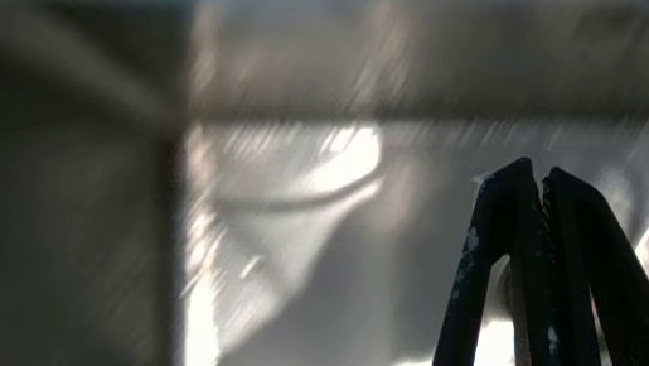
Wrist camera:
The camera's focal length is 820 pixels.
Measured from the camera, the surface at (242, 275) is 0.503 metres away.
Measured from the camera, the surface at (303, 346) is 0.494 metres away.
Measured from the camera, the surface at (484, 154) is 0.491 metres away.
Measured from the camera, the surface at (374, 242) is 0.494 metres away.
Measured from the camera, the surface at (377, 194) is 0.497 metres away.
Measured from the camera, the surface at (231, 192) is 0.512 metres away.
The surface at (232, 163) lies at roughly 0.515 metres from the camera.
